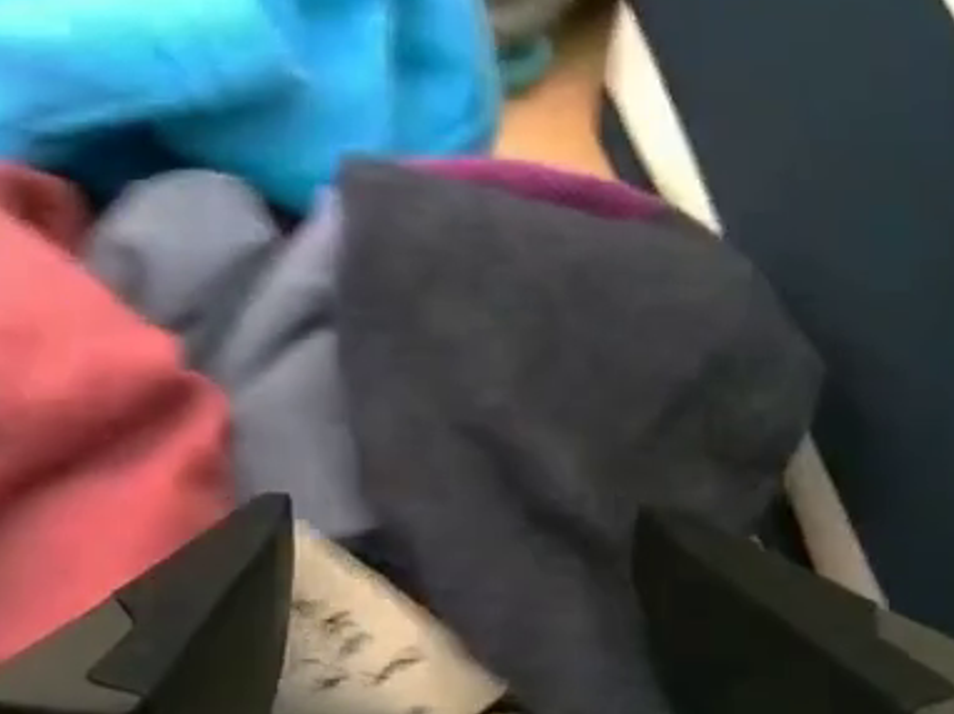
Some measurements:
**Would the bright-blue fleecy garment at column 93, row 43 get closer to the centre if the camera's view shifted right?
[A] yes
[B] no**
B

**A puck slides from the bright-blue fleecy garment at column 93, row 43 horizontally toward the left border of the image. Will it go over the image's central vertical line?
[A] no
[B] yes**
A

